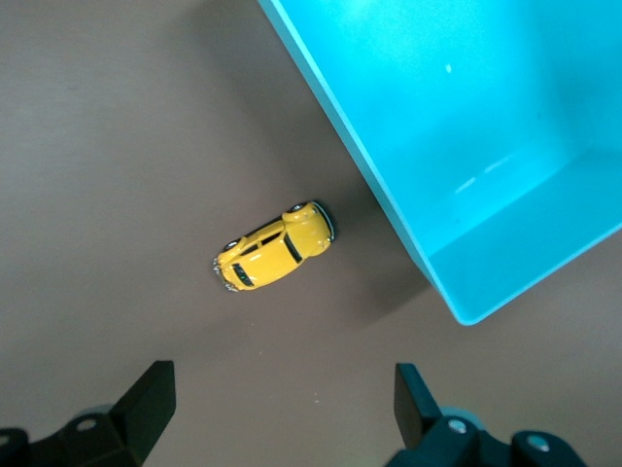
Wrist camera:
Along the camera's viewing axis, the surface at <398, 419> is one hundred forty millimetres out.
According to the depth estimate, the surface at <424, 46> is three hundred twenty-two millimetres from the camera.
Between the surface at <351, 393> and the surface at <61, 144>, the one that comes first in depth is the surface at <61, 144>.
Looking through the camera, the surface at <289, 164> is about three hundred thirty-eight millimetres away.
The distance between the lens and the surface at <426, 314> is four hundred fifteen millimetres.
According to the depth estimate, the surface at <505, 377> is four hundred sixty-seven millimetres from the camera.
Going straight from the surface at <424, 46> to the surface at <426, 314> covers two hundred sixty-nine millimetres.
